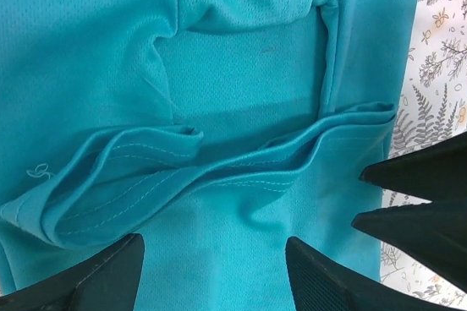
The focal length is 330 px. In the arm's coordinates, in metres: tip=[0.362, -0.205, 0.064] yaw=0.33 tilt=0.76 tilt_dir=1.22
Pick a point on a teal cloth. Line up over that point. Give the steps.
Teal cloth: at (213, 127)
Where the gripper would land: (179, 218)
Offset right in the image ~ 0.022 m
Offset up in the image ~ 0.046 m
Image right, in the arm's axes = (cos(yaw), sin(yaw)) = (cos(0.33), sin(0.33)) = (0.946, 0.324)
Image up, in the arm's axes = (-sin(yaw), cos(yaw)) = (-0.324, 0.946)
Move = offset right * image right + offset up * image up = 0.022 * (0.946, 0.324) + 0.046 * (-0.324, 0.946) = (0.006, 0.051) m
New position = tip + move = (0.362, -0.205) + (0.006, 0.051) = (0.368, -0.154) m
Length of the move = sqrt(0.006**2 + 0.051**2) = 0.051 m
Already lined up (within 0.02 m)? 0.051 >= 0.02, so no
